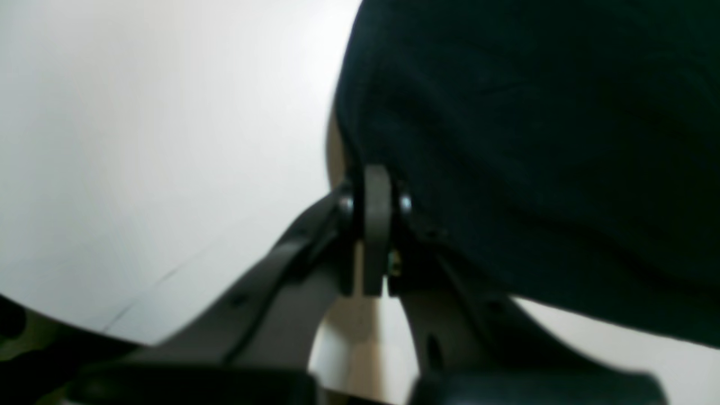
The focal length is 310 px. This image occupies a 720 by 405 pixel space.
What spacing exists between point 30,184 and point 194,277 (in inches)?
3.07

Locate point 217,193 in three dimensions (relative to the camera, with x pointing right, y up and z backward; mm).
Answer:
(-68, 6, -140)

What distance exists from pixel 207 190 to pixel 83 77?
0.071 metres

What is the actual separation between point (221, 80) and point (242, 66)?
0.039ft

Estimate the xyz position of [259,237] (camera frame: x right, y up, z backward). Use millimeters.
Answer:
(-49, -15, -141)

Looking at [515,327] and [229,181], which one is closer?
[515,327]

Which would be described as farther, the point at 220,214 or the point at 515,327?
the point at 220,214

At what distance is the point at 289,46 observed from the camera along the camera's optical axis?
146mm

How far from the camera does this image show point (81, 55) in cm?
13.2

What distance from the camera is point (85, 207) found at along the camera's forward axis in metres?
0.130

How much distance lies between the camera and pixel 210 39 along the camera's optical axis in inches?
5.56

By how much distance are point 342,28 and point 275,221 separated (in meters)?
0.099

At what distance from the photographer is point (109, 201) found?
0.433 feet

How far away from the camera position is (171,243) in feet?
0.446

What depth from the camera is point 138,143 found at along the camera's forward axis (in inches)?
5.32

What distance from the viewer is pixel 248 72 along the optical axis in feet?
0.472

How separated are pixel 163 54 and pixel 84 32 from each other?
1.30 inches

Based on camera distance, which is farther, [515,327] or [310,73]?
[310,73]

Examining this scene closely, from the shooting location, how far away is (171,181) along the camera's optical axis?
13.7cm

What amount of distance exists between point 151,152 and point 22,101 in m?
0.055

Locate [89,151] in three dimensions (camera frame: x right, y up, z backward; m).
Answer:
(-0.120, 0.024, -0.131)
